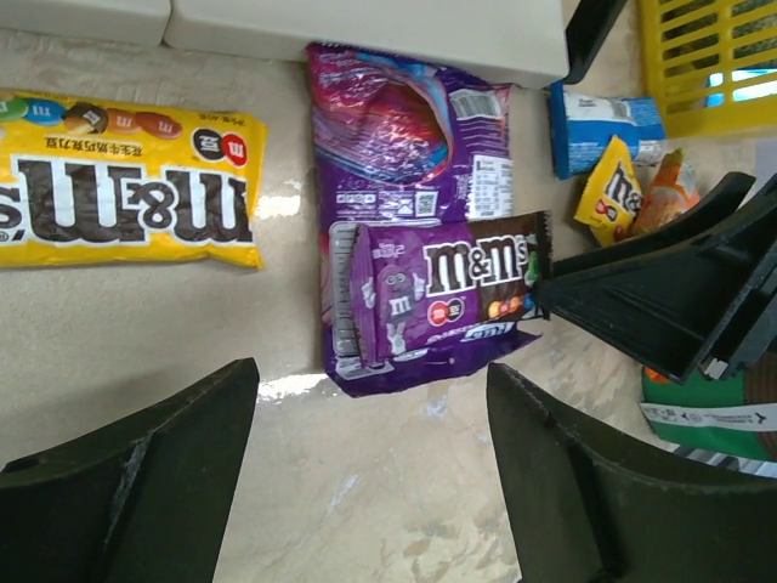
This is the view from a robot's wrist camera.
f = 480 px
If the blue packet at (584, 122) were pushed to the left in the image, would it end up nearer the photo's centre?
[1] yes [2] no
[1] yes
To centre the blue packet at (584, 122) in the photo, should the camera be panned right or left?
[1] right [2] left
[1] right
